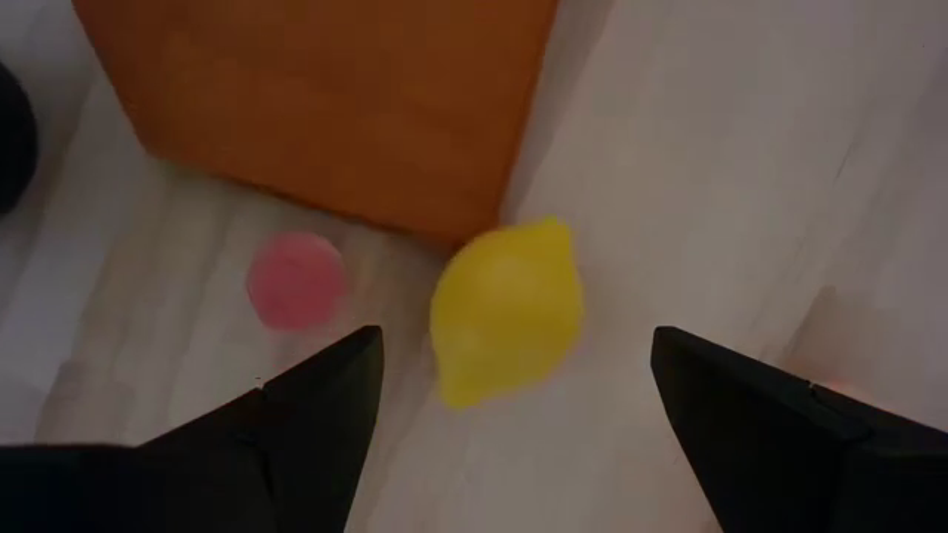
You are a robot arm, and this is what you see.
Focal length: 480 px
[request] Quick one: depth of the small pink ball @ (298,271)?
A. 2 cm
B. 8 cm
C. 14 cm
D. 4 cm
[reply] C
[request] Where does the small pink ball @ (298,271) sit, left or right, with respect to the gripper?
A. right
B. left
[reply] B
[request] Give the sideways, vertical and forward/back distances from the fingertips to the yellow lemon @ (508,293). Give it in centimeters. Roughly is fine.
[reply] Left by 0 cm, up by 1 cm, forward by 2 cm.
